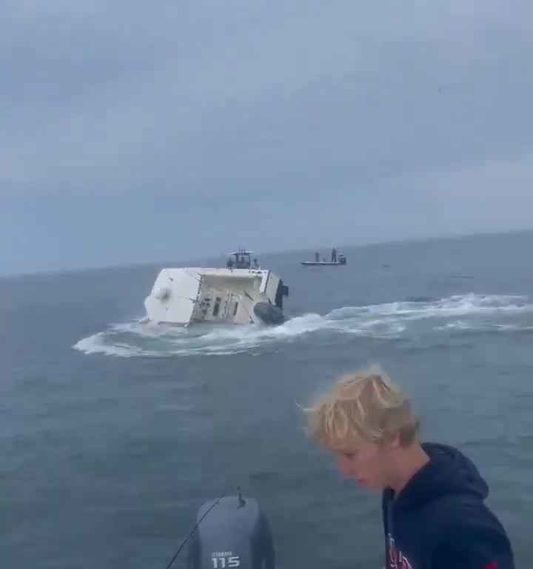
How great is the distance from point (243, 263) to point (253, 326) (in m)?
6.22

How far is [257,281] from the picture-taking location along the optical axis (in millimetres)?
39250

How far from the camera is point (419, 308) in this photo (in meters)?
44.1

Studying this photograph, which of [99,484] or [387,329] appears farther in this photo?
[387,329]

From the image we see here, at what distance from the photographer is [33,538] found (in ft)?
38.0

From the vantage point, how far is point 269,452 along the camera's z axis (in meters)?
15.4

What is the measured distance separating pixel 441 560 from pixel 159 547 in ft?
31.3

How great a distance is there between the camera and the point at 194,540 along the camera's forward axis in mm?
6797

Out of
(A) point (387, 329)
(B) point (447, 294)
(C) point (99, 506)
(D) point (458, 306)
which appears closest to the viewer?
(C) point (99, 506)

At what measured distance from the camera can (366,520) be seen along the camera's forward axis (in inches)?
460

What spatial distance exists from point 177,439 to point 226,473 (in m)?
3.21

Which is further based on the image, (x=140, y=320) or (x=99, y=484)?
(x=140, y=320)

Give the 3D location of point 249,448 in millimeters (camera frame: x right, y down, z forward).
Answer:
(-387, 3807, 15992)

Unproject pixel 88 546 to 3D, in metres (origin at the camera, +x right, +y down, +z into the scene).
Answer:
(-2.89, 4.25, 11.19)

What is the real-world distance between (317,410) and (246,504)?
521 centimetres

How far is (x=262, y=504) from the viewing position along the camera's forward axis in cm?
1233

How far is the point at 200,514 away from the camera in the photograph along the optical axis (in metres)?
7.19

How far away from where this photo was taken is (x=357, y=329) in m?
35.9

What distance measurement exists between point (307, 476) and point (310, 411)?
38.4 feet

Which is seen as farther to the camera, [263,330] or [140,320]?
[140,320]

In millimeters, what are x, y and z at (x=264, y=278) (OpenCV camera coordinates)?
(-103, -310, 38469)

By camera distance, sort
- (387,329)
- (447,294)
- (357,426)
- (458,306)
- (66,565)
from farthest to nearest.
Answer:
(447,294), (458,306), (387,329), (66,565), (357,426)

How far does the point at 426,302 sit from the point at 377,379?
47002 mm
